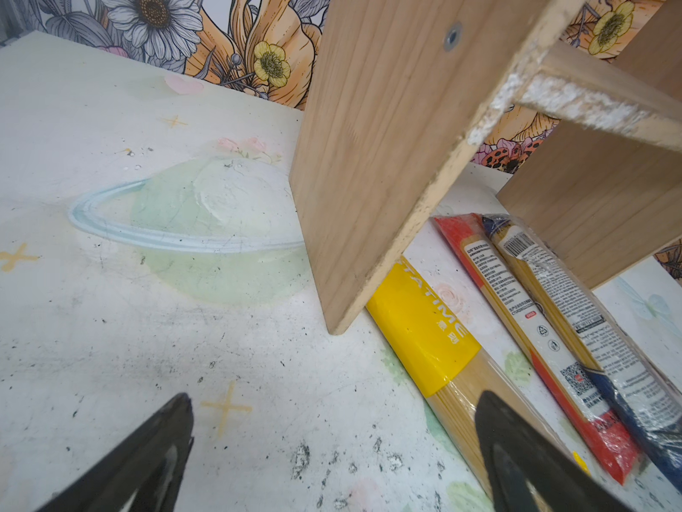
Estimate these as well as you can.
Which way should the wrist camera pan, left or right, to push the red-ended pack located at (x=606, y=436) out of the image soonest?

Left.

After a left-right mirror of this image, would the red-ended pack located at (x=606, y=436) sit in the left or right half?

Left.

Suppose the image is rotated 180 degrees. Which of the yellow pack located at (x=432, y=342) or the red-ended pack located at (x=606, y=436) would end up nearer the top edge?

The red-ended pack.

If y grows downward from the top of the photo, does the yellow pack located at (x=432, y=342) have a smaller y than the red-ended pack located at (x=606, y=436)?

Yes.

